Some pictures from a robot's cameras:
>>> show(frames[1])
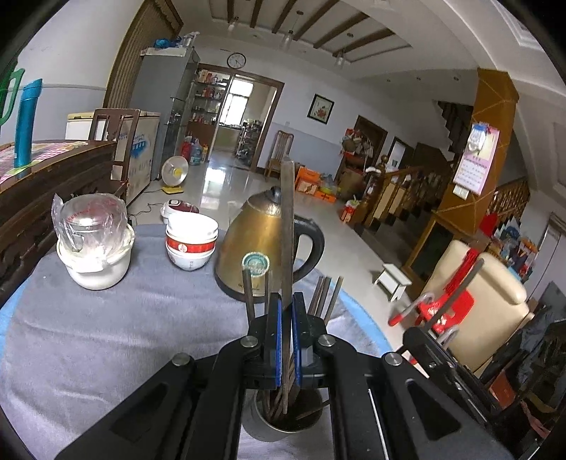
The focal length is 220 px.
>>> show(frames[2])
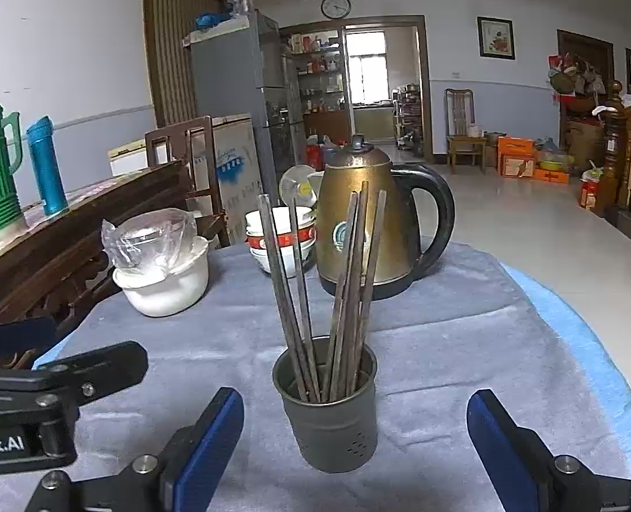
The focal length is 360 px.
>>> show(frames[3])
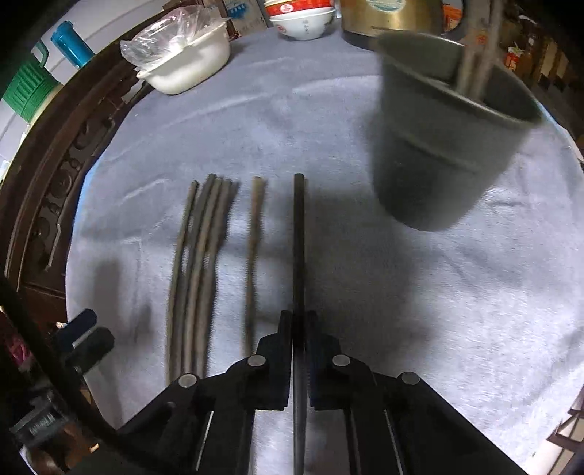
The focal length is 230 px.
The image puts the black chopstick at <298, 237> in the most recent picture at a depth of 14 centimeters.
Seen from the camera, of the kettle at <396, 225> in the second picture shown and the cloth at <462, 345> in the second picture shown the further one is the kettle.
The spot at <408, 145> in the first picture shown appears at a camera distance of 471 centimeters.
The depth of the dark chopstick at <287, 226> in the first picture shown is 10 centimeters.
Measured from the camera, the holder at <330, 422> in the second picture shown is 24 centimeters away.
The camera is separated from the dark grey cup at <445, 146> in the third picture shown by 6 centimeters.
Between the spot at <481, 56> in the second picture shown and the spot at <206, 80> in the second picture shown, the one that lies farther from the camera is the spot at <481, 56> in the second picture shown.
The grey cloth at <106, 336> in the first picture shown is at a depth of 25 centimeters.
